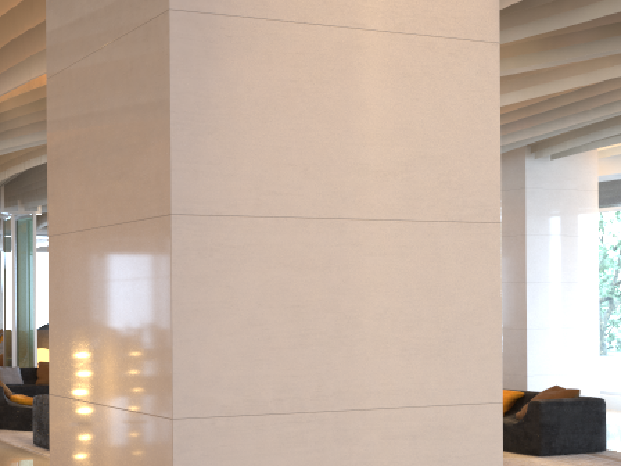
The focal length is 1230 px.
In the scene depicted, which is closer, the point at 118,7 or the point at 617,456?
the point at 118,7

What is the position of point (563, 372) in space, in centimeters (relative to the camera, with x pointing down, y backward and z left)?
(189, -1684, -340)

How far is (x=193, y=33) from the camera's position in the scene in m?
3.81

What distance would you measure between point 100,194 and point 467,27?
1.39 metres

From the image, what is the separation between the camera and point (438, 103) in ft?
13.9

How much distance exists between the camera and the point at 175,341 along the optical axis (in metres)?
3.72

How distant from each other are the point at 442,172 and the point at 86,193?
1.27 meters

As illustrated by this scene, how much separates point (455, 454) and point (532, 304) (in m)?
12.7

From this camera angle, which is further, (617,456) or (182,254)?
(617,456)

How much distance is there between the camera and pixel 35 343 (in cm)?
2326

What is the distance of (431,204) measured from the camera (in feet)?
13.8

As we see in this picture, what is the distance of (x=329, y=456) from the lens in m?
3.96

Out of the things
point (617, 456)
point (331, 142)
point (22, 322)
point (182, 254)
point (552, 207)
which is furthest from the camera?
point (22, 322)

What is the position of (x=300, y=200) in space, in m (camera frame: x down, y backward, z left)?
(-0.10, -3.96, 0.04)

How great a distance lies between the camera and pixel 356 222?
4.06 meters

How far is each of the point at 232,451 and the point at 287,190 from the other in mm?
844

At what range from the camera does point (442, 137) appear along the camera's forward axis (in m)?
4.25

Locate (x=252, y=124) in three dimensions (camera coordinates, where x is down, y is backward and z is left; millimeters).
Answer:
(-341, -3893, 183)

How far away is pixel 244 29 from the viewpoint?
3.90 meters

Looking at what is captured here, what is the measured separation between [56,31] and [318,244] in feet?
4.96

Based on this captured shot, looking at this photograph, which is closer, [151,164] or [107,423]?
[151,164]

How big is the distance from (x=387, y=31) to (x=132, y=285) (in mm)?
1194

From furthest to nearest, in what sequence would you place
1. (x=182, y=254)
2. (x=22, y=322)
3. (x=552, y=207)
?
(x=22, y=322), (x=552, y=207), (x=182, y=254)
